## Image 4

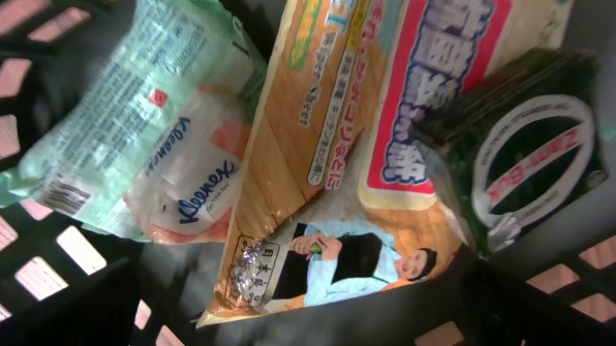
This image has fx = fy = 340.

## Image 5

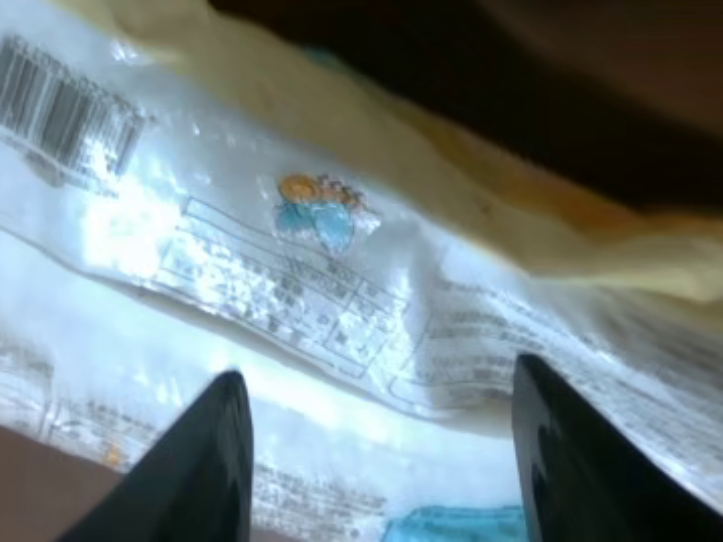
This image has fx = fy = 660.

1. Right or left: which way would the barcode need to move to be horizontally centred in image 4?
right
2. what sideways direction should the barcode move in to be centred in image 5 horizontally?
right
